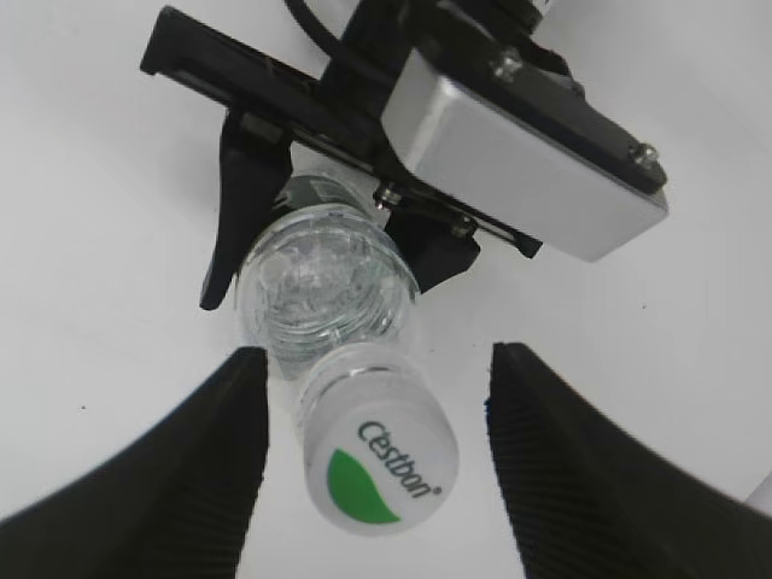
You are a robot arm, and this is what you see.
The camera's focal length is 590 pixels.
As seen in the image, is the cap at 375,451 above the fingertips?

no

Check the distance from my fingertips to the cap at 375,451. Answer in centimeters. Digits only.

1.4

